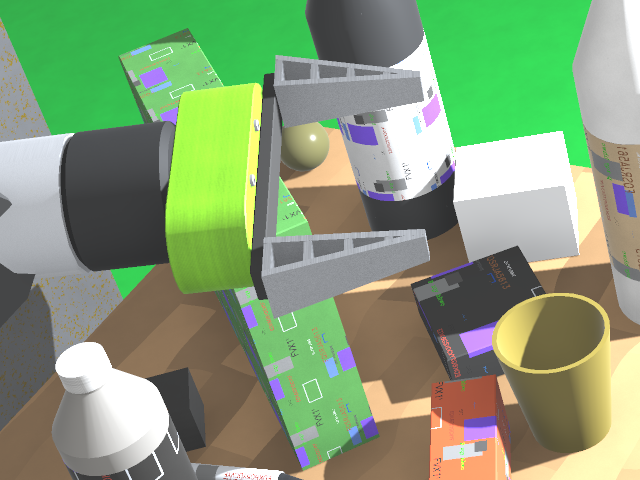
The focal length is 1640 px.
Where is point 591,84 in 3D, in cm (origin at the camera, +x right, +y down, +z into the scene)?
(16.0, -9.2, 96.4)

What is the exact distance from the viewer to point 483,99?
8.428 feet

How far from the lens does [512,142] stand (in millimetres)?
1158

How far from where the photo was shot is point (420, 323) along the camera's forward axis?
1.130m

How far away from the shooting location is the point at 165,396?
108.3 cm

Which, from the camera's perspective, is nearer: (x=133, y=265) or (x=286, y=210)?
(x=133, y=265)

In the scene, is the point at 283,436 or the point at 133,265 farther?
the point at 283,436

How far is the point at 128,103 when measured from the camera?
2846 millimetres

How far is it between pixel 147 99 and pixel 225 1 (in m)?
1.978

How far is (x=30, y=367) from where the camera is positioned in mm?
1639

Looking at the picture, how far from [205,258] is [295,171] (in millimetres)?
665

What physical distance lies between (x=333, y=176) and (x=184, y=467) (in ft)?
1.211

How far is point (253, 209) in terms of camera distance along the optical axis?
0.668 meters

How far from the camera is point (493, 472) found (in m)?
0.936

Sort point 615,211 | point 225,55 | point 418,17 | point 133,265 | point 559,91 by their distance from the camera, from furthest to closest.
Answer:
1. point 225,55
2. point 559,91
3. point 418,17
4. point 615,211
5. point 133,265

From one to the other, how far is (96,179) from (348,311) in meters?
0.505

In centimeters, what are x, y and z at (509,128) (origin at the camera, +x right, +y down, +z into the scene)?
(28.8, -17.0, 248.9)
